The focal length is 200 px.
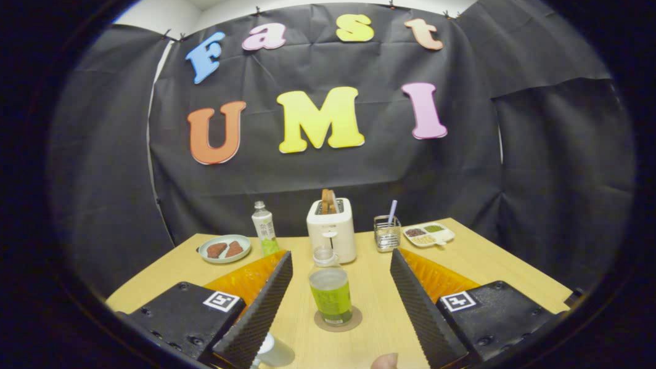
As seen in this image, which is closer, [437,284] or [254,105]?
[437,284]

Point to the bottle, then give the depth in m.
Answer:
[331, 290], 0.242 m

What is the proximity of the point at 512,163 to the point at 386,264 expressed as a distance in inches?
32.88

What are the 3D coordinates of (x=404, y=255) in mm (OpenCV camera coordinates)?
(55, 61, 130)

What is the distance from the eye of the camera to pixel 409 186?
76.9 cm

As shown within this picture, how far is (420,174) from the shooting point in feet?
2.50

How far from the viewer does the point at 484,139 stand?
718 millimetres

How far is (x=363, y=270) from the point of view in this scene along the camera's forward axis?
478mm

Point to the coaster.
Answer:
(354, 320)

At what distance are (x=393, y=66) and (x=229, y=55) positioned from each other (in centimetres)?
82.6

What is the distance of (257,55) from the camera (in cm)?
70.5

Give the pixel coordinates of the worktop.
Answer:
(499, 268)

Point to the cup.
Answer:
[272,353]

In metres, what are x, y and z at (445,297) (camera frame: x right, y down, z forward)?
(0.053, 0.063, 0.066)

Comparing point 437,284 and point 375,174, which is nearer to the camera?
point 437,284

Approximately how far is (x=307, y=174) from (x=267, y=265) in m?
0.66

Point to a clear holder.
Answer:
[386,233]

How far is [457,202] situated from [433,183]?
183mm

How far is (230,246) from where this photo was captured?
0.62 metres

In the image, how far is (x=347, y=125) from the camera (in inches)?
29.81

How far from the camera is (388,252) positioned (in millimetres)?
554

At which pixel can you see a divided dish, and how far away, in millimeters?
(430, 233), 582 millimeters
